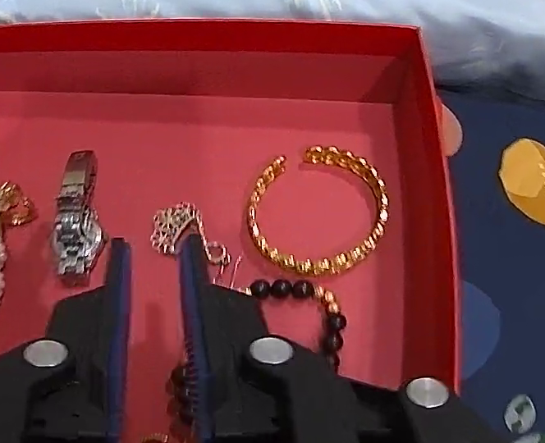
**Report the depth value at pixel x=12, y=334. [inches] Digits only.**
7

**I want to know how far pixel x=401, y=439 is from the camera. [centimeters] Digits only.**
7

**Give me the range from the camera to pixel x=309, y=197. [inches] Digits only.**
9

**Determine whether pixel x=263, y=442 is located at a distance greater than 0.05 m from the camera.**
Yep.

